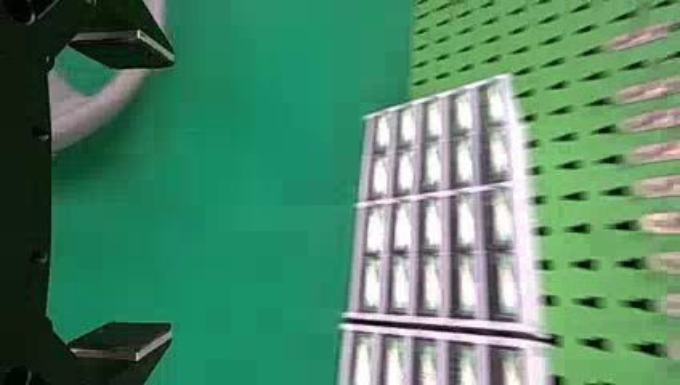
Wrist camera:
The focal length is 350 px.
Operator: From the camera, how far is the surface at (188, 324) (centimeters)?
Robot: About 29.7 centimeters
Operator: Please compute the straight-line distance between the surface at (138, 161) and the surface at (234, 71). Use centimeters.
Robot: About 15.5 centimeters
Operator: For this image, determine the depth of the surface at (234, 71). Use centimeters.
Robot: About 38.4 centimeters
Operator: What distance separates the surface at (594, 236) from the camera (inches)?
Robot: About 18.5 inches
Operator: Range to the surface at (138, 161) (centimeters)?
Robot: About 28.6 centimeters
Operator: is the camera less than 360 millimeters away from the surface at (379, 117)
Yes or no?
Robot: No
